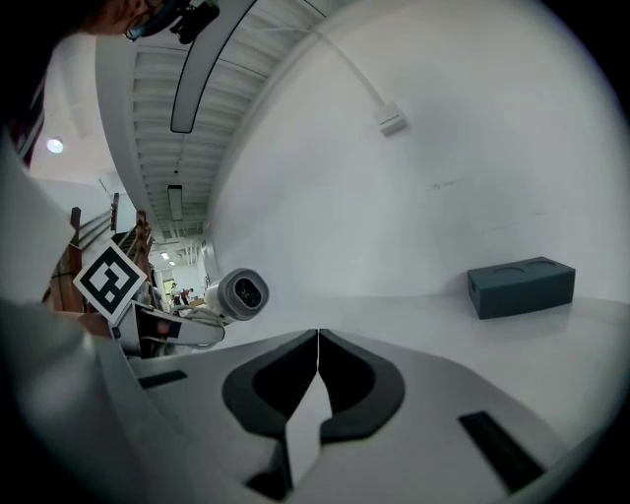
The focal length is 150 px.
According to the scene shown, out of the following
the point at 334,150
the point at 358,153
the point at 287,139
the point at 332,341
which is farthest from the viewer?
the point at 287,139

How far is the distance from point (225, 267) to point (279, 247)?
1.540 m

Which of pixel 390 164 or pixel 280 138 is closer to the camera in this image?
pixel 390 164

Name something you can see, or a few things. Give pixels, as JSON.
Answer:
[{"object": "box", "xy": [520, 284]}]

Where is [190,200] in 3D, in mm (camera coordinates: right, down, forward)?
(-2490, -1046, 2323)

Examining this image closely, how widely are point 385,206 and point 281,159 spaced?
2.214ft

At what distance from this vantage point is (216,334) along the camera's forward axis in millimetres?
164

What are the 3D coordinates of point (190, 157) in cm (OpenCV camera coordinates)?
(-168.8, -127.6, 142.5)

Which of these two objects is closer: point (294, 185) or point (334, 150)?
point (334, 150)

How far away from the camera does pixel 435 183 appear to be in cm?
33.5

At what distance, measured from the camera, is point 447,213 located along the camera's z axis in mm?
328

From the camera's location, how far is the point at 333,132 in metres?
0.525

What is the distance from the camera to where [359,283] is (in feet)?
1.826

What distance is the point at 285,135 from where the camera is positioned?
0.725 meters

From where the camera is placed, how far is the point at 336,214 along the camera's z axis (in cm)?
58.5

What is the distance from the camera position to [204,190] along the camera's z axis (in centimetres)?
220.8

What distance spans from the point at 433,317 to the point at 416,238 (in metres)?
0.229

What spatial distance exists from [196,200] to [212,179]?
778 millimetres
